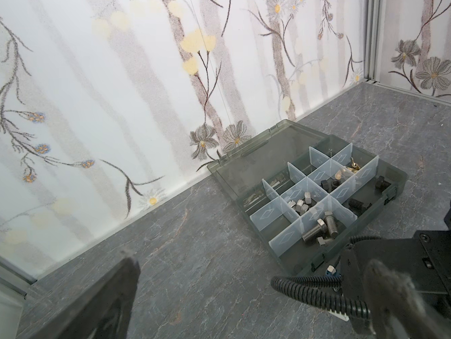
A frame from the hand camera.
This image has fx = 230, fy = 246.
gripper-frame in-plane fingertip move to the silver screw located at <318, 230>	right by 13.1 cm, down by 24.4 cm
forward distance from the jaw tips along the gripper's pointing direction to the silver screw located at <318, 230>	24.0 cm
